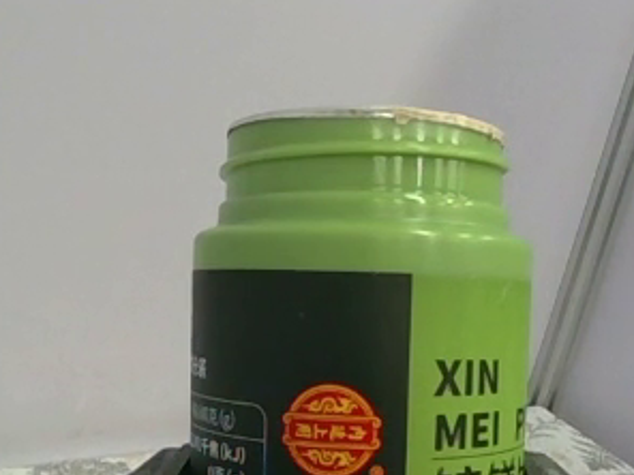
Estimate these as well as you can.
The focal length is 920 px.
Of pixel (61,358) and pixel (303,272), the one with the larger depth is pixel (61,358).
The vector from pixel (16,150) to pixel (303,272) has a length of 0.60 m.
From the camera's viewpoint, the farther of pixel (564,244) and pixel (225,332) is pixel (564,244).
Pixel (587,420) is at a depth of 1.04 m.
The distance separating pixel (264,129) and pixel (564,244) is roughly 0.95 m.
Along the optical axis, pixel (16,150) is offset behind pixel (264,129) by 0.55 m.
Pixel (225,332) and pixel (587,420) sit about 0.99 m from each other.
